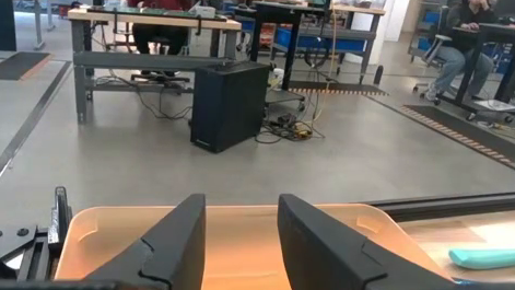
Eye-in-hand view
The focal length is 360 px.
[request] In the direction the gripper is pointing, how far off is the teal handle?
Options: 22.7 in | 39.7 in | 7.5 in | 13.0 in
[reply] 7.5 in
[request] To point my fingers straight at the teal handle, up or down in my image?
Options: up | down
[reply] down
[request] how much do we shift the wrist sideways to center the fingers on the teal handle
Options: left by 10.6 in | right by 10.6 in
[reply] right by 10.6 in
